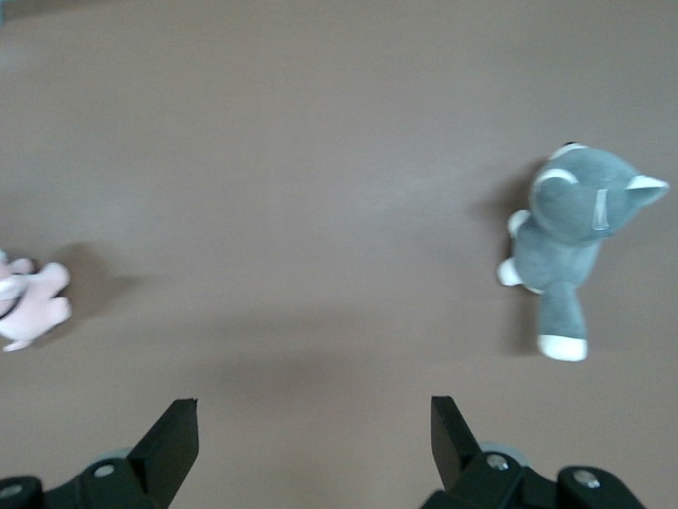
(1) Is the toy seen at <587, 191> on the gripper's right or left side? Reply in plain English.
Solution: That's right.
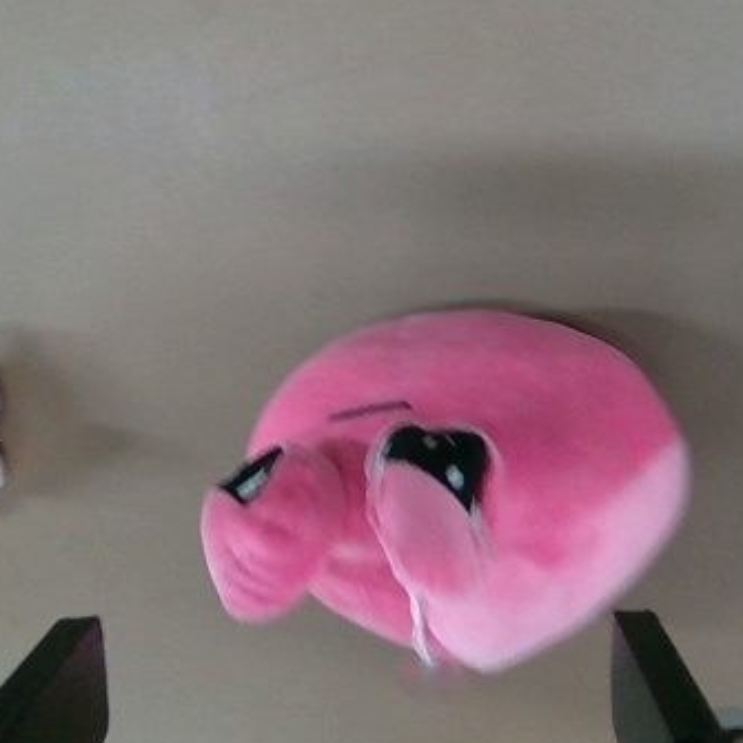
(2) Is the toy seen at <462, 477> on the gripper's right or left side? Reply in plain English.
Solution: That's right.
